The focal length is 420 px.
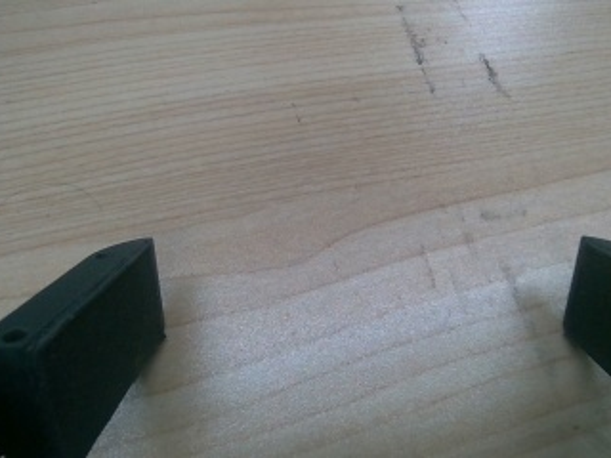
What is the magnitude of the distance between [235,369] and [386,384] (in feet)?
0.111

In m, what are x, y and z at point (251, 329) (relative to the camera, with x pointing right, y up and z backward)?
(-0.013, -0.023, -0.097)

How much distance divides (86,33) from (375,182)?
0.114 m

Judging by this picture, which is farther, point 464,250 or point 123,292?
point 464,250

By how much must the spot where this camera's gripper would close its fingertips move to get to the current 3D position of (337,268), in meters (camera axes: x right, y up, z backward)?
(-0.006, -0.002, 0.010)

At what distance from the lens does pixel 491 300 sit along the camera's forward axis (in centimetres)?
9.8

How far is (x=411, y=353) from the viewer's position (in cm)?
9.3

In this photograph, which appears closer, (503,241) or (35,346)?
(35,346)

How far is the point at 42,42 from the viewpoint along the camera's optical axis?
0.144 meters

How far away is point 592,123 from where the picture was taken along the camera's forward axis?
0.120 meters

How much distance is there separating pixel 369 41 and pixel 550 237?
85 mm

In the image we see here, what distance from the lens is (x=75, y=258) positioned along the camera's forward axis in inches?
4.22

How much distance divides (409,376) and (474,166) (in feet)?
0.199

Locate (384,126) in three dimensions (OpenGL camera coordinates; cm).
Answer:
(2.4, 3.0, -12.2)

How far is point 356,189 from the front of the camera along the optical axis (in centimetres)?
11.3

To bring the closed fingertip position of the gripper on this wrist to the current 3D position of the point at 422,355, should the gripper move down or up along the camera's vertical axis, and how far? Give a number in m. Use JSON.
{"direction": "down", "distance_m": 0.021}

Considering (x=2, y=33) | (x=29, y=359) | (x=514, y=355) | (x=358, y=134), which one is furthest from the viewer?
(x=2, y=33)

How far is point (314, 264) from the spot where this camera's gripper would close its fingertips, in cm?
1.5

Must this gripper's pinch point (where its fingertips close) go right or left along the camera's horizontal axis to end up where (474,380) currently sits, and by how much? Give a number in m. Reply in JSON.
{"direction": "right", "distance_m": 0.024}

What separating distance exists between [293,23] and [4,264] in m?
0.114

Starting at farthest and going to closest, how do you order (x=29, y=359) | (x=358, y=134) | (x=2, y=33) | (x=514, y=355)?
(x=2, y=33)
(x=358, y=134)
(x=514, y=355)
(x=29, y=359)

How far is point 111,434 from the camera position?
89mm

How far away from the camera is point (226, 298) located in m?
0.101

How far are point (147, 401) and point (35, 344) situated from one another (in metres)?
0.044

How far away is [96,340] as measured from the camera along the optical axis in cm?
6.5

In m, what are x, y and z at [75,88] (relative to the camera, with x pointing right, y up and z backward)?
(-0.073, 0.045, -0.134)

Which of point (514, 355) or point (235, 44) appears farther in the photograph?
point (235, 44)
